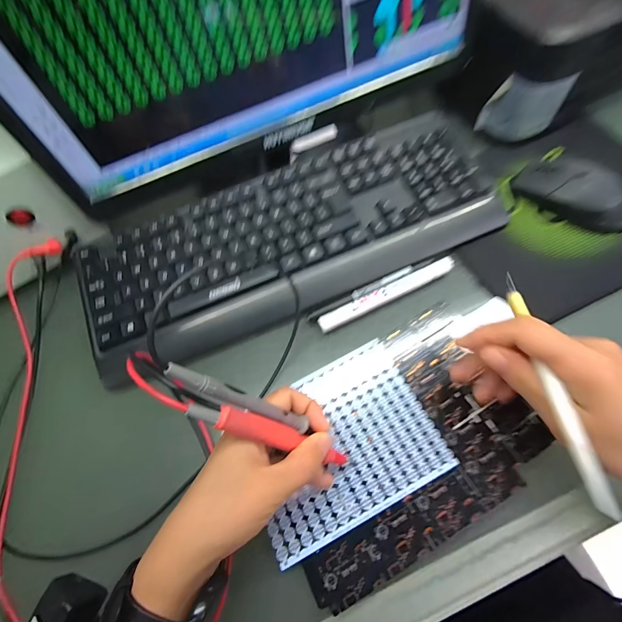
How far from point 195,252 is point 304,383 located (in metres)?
0.174

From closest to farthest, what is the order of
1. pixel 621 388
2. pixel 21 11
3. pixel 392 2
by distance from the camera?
pixel 621 388
pixel 21 11
pixel 392 2

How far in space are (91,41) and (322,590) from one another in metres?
0.434

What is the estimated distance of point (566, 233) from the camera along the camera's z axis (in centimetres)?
35.5

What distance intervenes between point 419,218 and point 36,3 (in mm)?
339

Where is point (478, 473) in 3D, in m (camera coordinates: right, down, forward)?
(0.129, 0.124, 0.260)

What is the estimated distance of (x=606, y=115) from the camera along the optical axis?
18.53 inches

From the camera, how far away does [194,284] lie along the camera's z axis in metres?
0.335

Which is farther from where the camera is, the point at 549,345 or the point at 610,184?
the point at 610,184

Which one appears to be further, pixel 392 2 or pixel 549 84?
pixel 549 84

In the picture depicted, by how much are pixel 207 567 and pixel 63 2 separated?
381 mm

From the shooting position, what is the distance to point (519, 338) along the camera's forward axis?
0.210 meters

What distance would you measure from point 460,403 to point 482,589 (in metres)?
0.129

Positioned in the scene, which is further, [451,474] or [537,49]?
[537,49]

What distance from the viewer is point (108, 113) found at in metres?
0.286

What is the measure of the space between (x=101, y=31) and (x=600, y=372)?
400mm

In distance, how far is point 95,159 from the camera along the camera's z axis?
1.007 feet

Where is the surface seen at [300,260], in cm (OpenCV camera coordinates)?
(-1.0, -5.0, 33.7)

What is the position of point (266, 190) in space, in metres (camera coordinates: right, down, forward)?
(-0.049, -0.131, 0.369)

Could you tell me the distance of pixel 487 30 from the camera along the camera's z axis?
34.5 centimetres

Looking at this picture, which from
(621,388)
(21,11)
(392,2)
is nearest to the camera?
(621,388)

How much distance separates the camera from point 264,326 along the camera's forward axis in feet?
1.121

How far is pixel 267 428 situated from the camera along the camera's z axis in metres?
0.225
